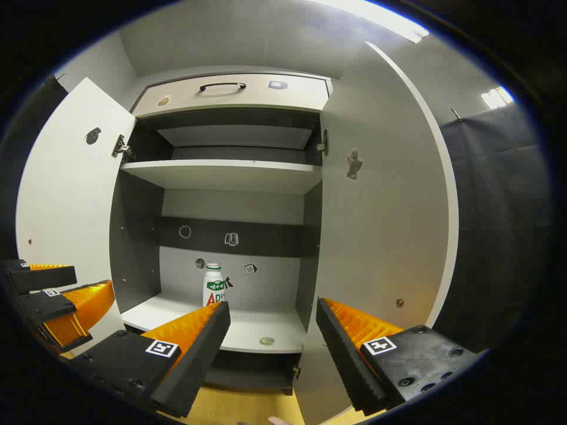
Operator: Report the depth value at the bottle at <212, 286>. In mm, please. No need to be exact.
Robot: About 418 mm.
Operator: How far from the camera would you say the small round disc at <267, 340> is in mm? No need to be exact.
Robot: Roughly 357 mm from the viewpoint.
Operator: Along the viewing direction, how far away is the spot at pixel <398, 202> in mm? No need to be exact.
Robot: That's 143 mm.
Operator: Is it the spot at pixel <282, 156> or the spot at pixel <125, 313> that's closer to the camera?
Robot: It's the spot at pixel <125, 313>.
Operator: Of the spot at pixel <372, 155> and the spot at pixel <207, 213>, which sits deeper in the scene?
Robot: The spot at pixel <207, 213> is deeper.
